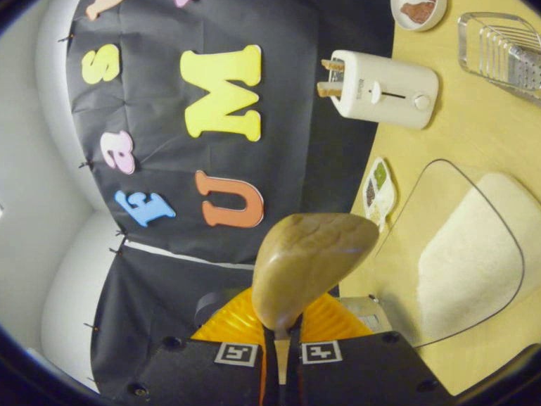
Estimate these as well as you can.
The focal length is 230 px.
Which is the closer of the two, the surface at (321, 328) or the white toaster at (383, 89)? the surface at (321, 328)
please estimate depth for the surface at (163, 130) around 82.1 centimetres
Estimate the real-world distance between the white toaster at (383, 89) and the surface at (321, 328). around 35.3 centimetres
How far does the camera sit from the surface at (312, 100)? around 62.2 centimetres
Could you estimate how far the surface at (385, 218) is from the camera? around 51.4 centimetres
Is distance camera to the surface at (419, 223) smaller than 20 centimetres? no
